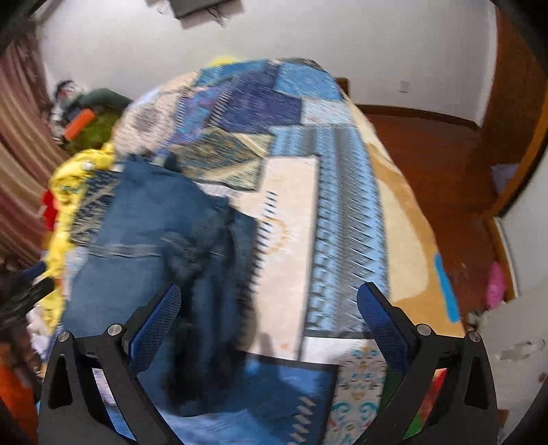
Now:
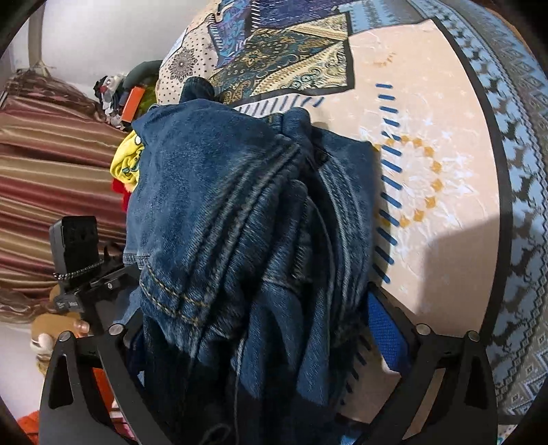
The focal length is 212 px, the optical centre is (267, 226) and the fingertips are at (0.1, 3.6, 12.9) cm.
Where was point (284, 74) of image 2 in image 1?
[221, 172]
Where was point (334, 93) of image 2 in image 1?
[245, 191]
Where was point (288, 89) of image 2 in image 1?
[221, 182]
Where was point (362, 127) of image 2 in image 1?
[255, 211]
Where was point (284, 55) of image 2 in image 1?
[224, 157]
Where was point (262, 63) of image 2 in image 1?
[209, 157]
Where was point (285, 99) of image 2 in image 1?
[218, 188]
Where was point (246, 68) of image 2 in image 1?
[199, 157]
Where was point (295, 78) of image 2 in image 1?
[226, 176]
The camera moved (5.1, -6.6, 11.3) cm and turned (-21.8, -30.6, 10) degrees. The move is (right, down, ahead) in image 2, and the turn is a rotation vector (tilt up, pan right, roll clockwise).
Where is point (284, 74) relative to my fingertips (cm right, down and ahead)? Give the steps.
In image 1: (221, 172)
Lens distortion: too large to triangulate
Depth by eye ≈ 16.2 cm
Right of the camera ≈ 1.6 cm
Down from the camera ≈ -14.3 cm
Offset = (right, down, depth) - fingertips = (1.6, -14.3, 16.2) - (0.1, 3.6, 12.9) = (1.5, -17.9, 3.3) cm
Would closing now pinch that exact spot? no
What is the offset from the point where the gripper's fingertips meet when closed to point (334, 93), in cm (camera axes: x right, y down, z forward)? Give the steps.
In image 1: (245, 191)
Lens distortion: too large to triangulate
Depth by eye ≈ 13.0 cm
Right of the camera ≈ 5.0 cm
Down from the camera ≈ -10.0 cm
Offset = (right, down, depth) - fingertips = (5.0, -10.0, 13.0) - (0.1, 3.6, 12.9) = (4.9, -13.6, 0.1) cm
Would closing now pinch that exact spot? no
